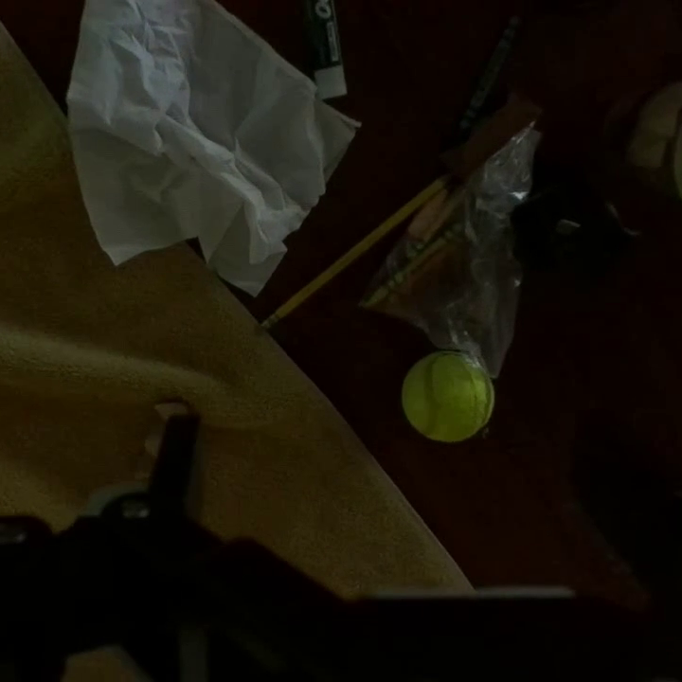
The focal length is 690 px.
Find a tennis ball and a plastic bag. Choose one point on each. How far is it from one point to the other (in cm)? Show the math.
Tennis ball: at (448, 397), depth ≈ 46.5 cm
Plastic bag: at (488, 257), depth ≈ 43.1 cm
Gap across the image ≈ 9.1 cm
Depth gap = 46.5 − 43.1 = 3.4 cm
Total distance = √(gap across the image² + depth gap²) = √(9.1² + 3.4²) = 9.7 cm
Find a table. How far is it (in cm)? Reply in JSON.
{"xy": [655, 359], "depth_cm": 54.4}
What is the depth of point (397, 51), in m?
0.44
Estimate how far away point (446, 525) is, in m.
0.57
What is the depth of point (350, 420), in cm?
52.6
